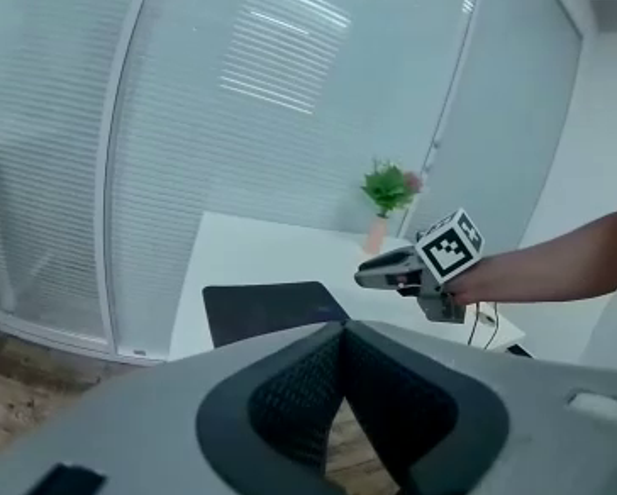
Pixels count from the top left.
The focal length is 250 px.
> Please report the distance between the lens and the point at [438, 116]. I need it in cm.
~87.2 centimeters
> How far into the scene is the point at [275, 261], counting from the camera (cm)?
~67.4 centimeters
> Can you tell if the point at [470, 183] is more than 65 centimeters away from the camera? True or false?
true
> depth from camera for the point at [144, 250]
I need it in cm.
~86.7 centimeters
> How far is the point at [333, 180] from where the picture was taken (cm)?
~90.4 centimeters
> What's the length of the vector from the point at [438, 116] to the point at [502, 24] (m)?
~0.648 meters
